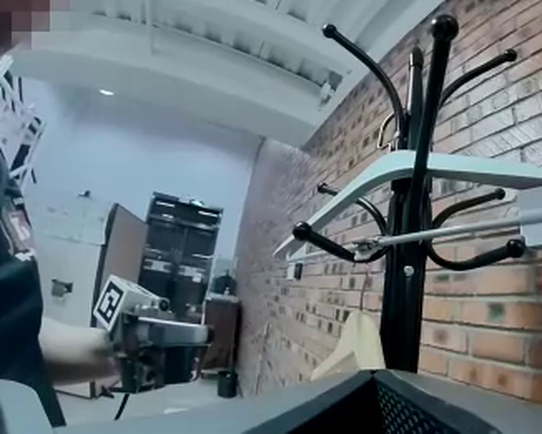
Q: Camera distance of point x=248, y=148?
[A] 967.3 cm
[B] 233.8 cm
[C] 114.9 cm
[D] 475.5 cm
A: [D] 475.5 cm
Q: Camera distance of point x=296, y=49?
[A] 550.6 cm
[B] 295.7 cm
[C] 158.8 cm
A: [C] 158.8 cm
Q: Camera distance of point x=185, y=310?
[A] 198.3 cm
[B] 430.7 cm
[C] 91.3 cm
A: [B] 430.7 cm
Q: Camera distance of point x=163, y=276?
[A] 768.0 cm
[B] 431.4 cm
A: [B] 431.4 cm
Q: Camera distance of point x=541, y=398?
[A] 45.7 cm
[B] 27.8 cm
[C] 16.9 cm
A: [C] 16.9 cm
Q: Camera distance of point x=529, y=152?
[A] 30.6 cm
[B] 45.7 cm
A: [A] 30.6 cm
